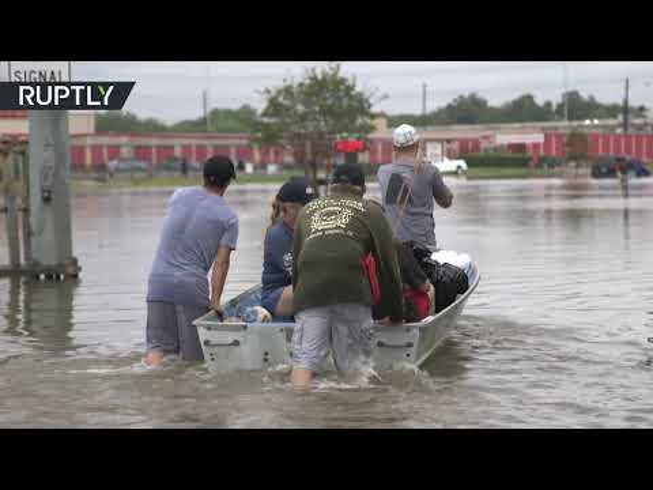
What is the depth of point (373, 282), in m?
9.016
